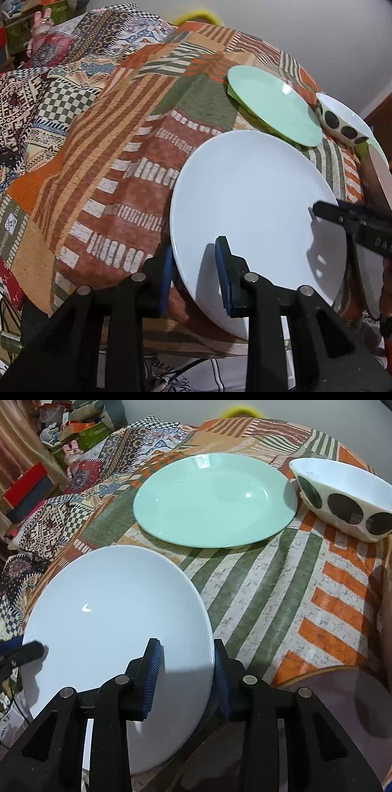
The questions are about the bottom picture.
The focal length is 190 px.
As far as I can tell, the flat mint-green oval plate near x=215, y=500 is 7 inches from the camera.
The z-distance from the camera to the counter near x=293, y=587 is 5 inches.
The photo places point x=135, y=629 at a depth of 5 inches.
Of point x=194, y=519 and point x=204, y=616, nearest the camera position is point x=204, y=616.
